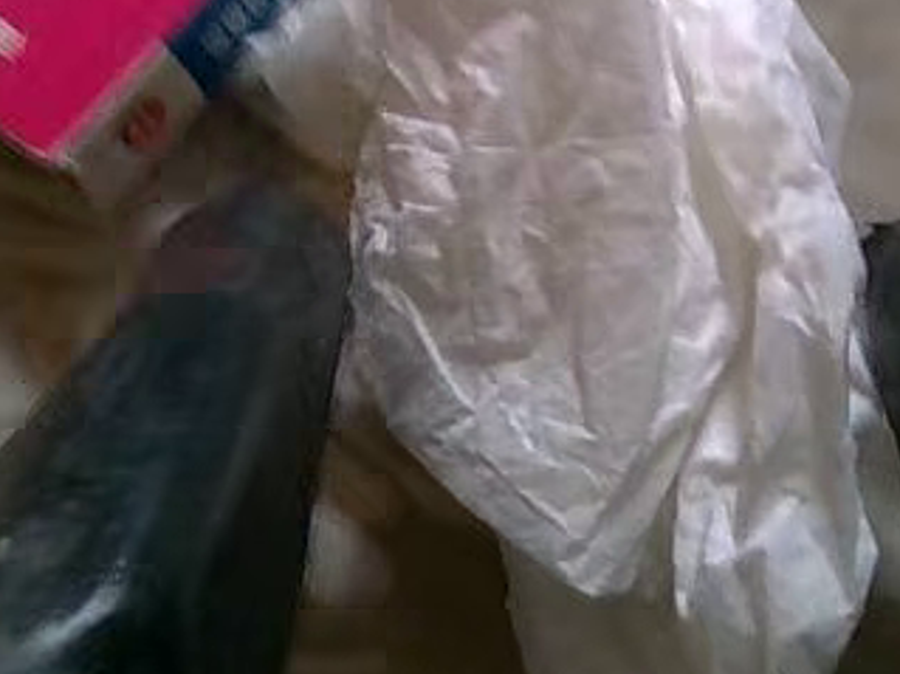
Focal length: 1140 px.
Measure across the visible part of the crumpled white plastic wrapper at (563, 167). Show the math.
True size ≈ 4.7 cm
Endpoints: (352, 172), (840, 162)
Apparent size = √((840 − 352)² + (172 − 162)²) = 488 px
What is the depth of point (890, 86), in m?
0.137
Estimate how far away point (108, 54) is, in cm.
12.1
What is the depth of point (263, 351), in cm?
7.3
